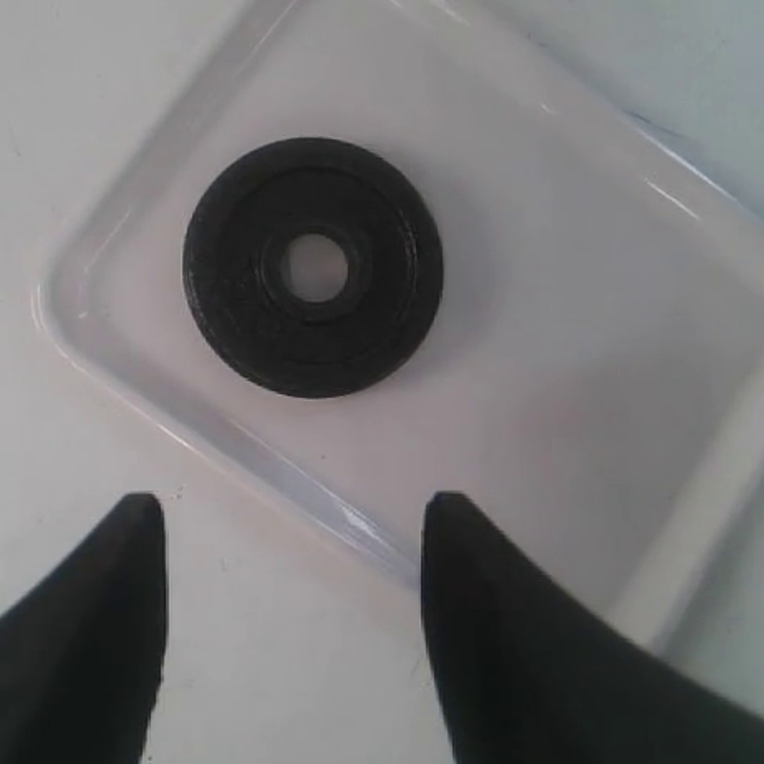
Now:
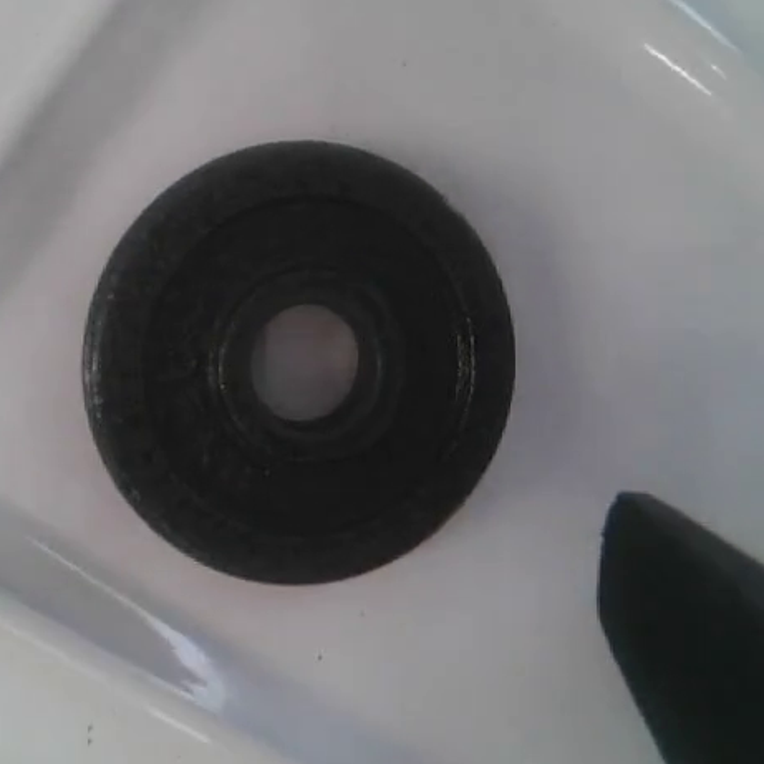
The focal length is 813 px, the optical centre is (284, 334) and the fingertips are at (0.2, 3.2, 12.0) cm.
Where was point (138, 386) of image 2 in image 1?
[213, 270]
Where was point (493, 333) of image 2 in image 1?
[427, 251]
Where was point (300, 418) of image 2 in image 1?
[313, 300]
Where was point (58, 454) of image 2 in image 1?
[166, 315]
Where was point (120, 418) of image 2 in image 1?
[202, 287]
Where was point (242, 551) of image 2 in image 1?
[273, 373]
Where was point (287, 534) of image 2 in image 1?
[301, 365]
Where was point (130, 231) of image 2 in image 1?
[213, 183]
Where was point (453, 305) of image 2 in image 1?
[404, 235]
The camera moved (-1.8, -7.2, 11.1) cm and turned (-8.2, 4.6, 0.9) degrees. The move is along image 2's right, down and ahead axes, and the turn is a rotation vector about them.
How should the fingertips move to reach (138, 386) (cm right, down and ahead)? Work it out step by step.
In image 1: (213, 270)
Lens distortion: small
Corrected for the turn = (213, 270) rotated by (8.2, -4.6, -0.9) degrees = (142, 151)
Parallax in y = 151 - 386 = -235 px
Pixels from centre = 151 - 334 = -183 px
Depth = (focal length · move down - pixels from centre · move ahead) / parallax = (813 · (-7.2) - (-183) · 11.1) / (-235) = (-5853.6 - (-2031.3)) / (-235) = -3822.3 / (-235) = 16.3 cm
Right of the camera = (x - centre x) · depth / focal length = (138 - 284) · 16.3 / 813 = -2.9 cm
Down from the camera = (y - centre y) · depth / focal length = (386 - 334) · 16.3 / 813 = 1.0 cm
Offset = (right, down, depth) - fingertips = (-2.9, 1.0, 16.3) - (0.2, 3.2, 12.0) = (-3.1, -2.2, 4.3) cm
Is that point where the fingertips would close? no
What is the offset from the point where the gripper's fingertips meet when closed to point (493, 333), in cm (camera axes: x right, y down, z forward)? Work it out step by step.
In image 1: (427, 251)
Lens distortion: small
Corrected for the turn = (427, 251) rotated by (8.2, -4.6, -0.9) degrees = (361, 131)
Parallax in y = 131 - 333 = -202 px
Pixels from centre = 131 - 334 = -203 px
Depth = (focal length · move down - pixels from centre · move ahead) / parallax = (813 · (-7.2) - (-203) · 11.1) / (-202) = (-5853.6 - (-2253.3)) / (-202) = -3600.3 / (-202) = 17.8 cm
Right of the camera = (x - centre x) · depth / focal length = (493 - 284) · 17.8 / 813 = 4.6 cm
Down from the camera = (y - centre y) · depth / focal length = (333 - 334) · 17.8 / 813 = 0.0 cm
Offset = (right, down, depth) - fingertips = (4.6, 0.0, 17.8) - (0.2, 3.2, 12.0) = (4.4, -3.2, 5.8) cm
Is that point where the fingertips would close? no
